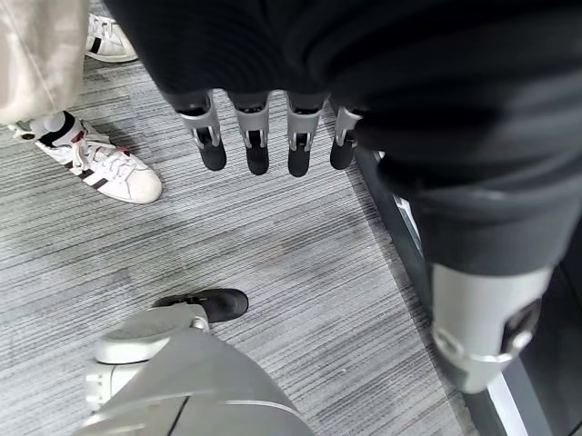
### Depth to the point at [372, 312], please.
I'd say 672 mm.

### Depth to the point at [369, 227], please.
I'd say 718 mm.

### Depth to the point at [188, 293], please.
I'd say 572 mm.

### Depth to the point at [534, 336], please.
I'd say 596 mm.

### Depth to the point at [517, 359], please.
I'd say 573 mm.

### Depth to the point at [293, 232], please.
I'd say 658 mm.

